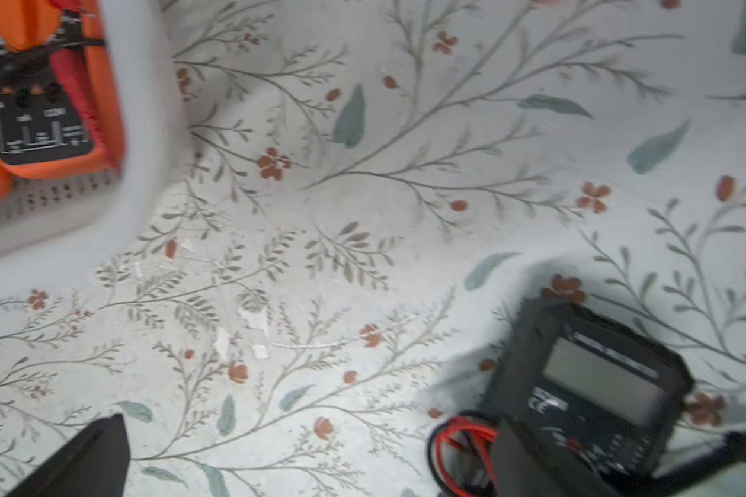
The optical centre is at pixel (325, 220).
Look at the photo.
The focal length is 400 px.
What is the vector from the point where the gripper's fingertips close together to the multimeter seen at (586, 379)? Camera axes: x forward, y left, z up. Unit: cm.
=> (8.0, -11.9, -1.8)
